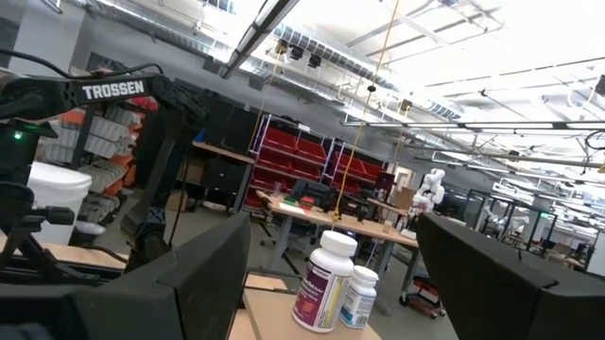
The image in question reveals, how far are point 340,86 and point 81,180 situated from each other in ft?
12.507

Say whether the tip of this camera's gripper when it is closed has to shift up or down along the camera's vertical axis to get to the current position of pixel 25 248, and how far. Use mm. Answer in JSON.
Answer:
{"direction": "down", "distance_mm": 114}

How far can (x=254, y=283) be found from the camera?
81.9 cm

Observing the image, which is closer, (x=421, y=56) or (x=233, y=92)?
(x=421, y=56)

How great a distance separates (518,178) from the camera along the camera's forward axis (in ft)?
15.672

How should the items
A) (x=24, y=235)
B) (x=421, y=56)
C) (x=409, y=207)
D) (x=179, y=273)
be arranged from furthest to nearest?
(x=421, y=56)
(x=409, y=207)
(x=24, y=235)
(x=179, y=273)

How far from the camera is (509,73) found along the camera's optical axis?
3.702 metres

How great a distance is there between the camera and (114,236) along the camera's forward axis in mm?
2624

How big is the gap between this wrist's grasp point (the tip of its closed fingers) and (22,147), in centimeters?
49.6

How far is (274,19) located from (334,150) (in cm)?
248.1

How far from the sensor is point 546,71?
11.292ft

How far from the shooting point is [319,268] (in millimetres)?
412

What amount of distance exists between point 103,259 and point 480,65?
4.349m

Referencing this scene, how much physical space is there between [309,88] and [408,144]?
200.3 centimetres

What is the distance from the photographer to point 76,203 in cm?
196.6

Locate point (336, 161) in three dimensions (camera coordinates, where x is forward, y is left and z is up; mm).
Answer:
(4741, -501, 150)

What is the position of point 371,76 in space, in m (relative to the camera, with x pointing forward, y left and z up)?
(4.271, -0.942, 1.337)

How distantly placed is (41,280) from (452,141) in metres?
5.447

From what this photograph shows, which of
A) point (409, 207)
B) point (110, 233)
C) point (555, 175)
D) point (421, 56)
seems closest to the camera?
point (110, 233)

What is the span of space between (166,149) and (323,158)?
4.113m

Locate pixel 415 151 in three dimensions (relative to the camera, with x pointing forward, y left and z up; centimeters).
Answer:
(539.3, -197.2, 35.4)

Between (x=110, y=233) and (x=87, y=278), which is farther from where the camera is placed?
(x=110, y=233)

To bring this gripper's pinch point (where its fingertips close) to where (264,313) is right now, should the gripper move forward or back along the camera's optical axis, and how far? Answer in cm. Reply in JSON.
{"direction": "forward", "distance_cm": 30.9}

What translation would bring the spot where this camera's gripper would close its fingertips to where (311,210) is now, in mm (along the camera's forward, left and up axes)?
(2701, -61, -334)

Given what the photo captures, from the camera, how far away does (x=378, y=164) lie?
16.582ft

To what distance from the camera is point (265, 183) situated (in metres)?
4.361
